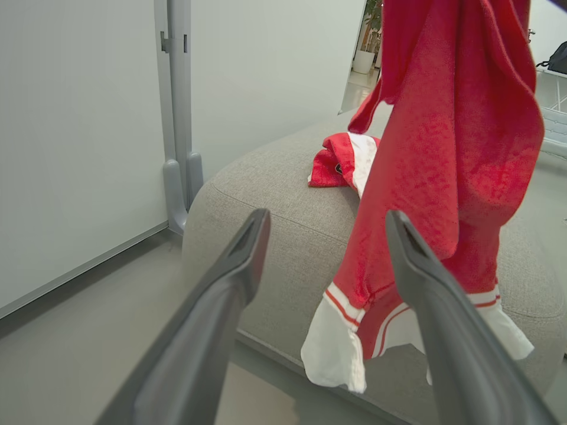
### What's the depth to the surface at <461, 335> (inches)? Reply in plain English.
The distance between the lens and the surface at <461, 335> is 2.2 in.

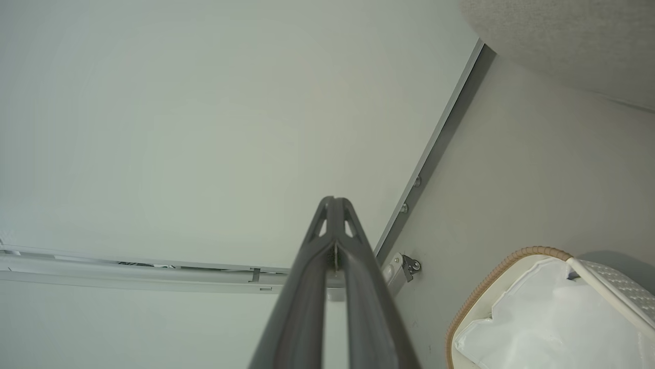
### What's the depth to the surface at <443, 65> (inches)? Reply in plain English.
The distance between the lens and the surface at <443, 65> is 22.6 in.

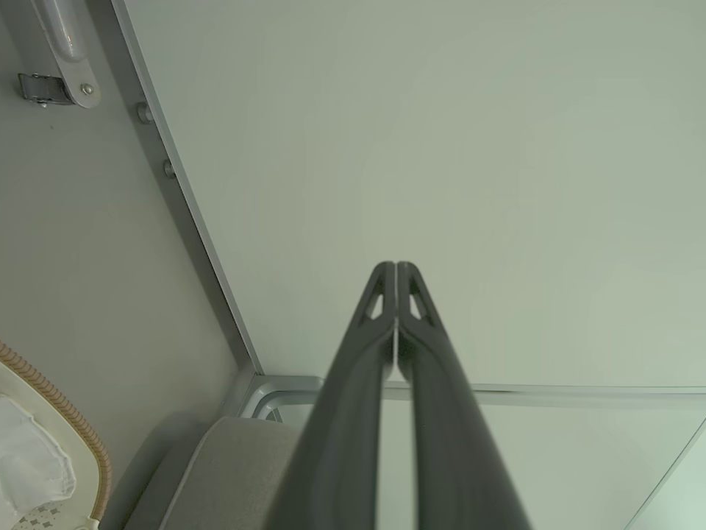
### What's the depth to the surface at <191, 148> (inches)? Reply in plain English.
The distance between the lens and the surface at <191, 148> is 24.3 in.

